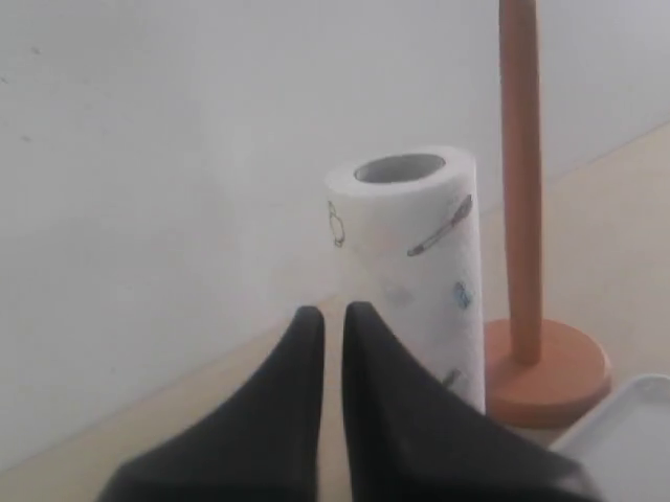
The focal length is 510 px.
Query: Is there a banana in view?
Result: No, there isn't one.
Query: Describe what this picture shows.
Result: A white paper towel roll with small printed designs stands beside a reddish-orange post on a round base, with dark gripper fingers in the foreground and a pale wall behind.
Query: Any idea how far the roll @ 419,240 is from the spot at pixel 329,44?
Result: About 37.3 centimetres.
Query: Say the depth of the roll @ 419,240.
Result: About 23.9 centimetres.
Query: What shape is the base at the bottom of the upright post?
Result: The base is a round, flat disc.
